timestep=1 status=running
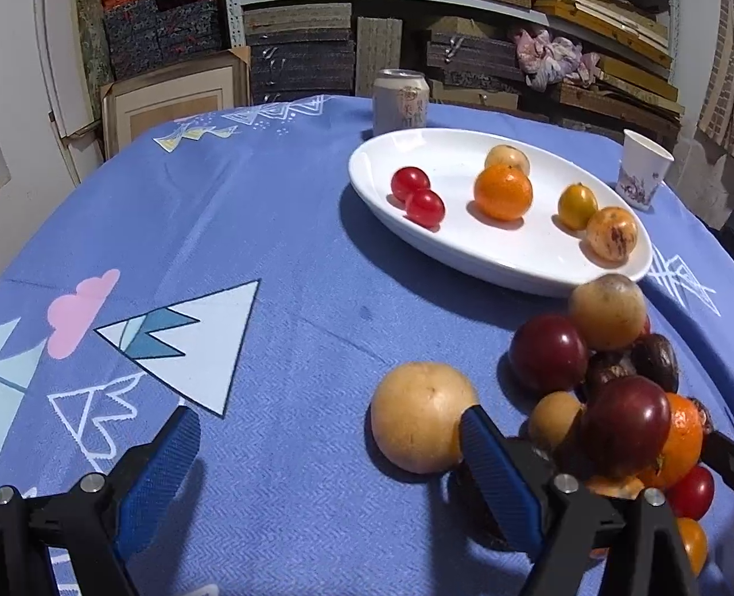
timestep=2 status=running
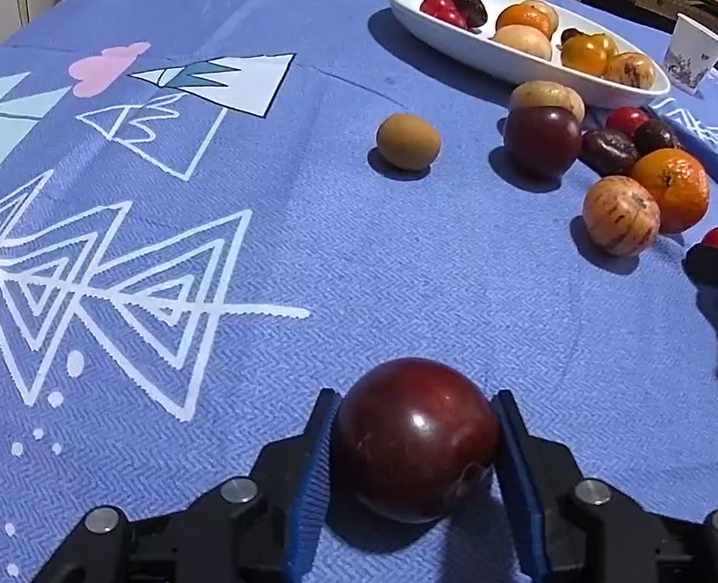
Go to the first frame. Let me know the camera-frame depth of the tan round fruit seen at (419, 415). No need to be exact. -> 12 cm
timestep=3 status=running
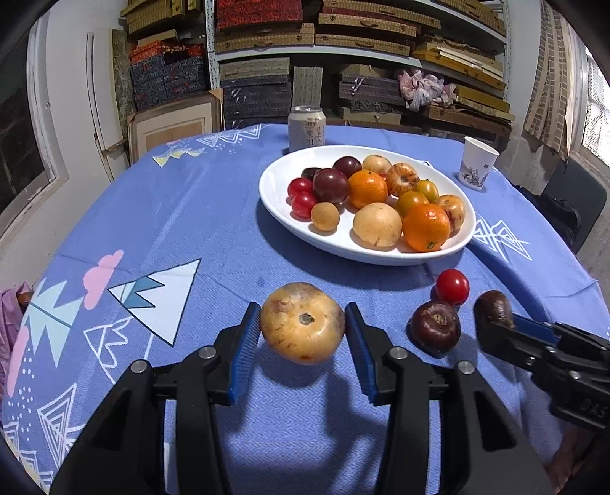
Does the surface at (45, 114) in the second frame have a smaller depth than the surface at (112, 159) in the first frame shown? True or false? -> true
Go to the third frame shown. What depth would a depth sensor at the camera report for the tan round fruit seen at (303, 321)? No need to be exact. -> 10 cm
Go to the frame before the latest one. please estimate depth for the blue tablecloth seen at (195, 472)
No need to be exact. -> 11 cm
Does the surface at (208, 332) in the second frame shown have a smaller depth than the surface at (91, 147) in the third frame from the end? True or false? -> true
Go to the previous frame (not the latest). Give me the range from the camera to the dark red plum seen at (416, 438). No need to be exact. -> 9 cm
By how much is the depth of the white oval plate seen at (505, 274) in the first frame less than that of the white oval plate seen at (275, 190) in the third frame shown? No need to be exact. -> 8 cm
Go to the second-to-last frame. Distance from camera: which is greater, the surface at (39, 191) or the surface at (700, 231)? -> the surface at (700, 231)
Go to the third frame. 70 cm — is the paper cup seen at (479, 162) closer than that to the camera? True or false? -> true
